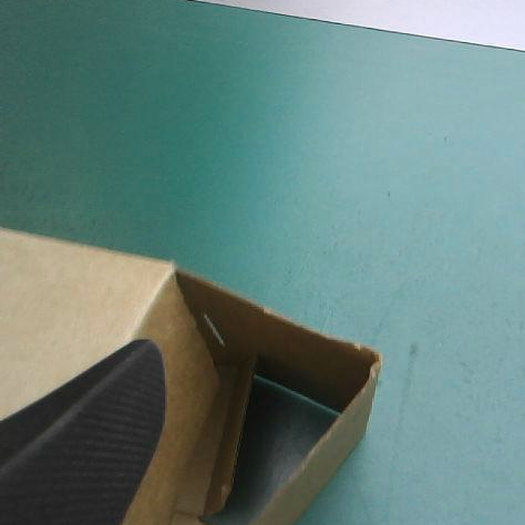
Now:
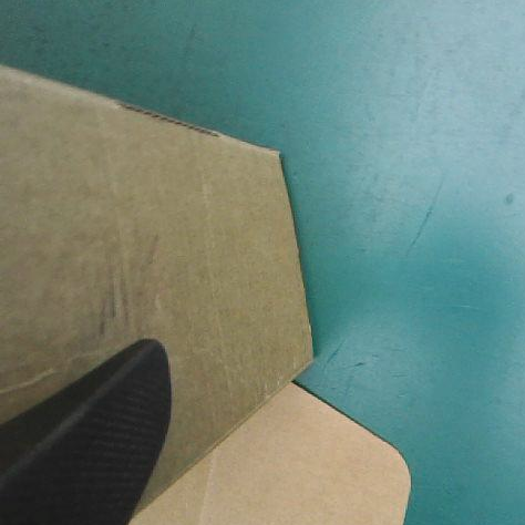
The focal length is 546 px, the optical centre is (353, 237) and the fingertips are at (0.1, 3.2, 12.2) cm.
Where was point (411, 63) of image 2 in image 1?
[316, 307]
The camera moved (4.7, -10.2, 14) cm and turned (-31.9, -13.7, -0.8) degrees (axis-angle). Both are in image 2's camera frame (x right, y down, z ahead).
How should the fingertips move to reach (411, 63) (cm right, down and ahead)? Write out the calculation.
Match in image 1: (316, 307)
Lens distortion: small
Without the rotation = (316, 307) rotated by (31.9, 13.7, 0.8) degrees = (455, -15)
Shift in y = -15 − 63 = -78 px
Pixels from centre = -15 − 237 = -252 px
Depth = (focal length × move down − pixels from centre × move ahead) ÷ shift = (546 × (-10.2) − (-252) × 14) ÷ (-78) = (-5569.2 − (-3528)) ÷ (-78) = -2041.2 ÷ (-78) = 26.2 cm
Right of the camera = (x − centre x) × depth ÷ focal length = (411 − 353) × 26.2 ÷ 546 = 2.8 cm
Down from the camera = (y − centre y) × depth ÷ focal length = (63 − 237) × 26.2 ÷ 546 = -8.3 cm
From the fingertips = (right, down, depth) − fingertips = (2.8, -8.3, 26.2) − (0.1, 3.2, 12.2) = (2.7, -11.5, 14.0) cm
Would closing now pinch that exact spot? no
